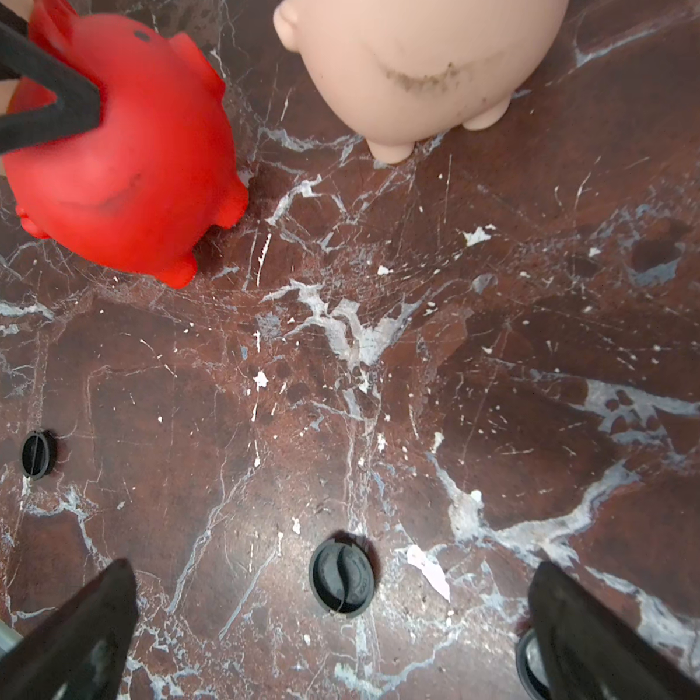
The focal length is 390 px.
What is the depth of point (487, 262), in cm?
19.9
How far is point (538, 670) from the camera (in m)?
0.170
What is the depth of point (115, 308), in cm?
29.6
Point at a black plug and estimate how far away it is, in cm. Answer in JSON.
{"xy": [342, 578], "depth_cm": 21.0}
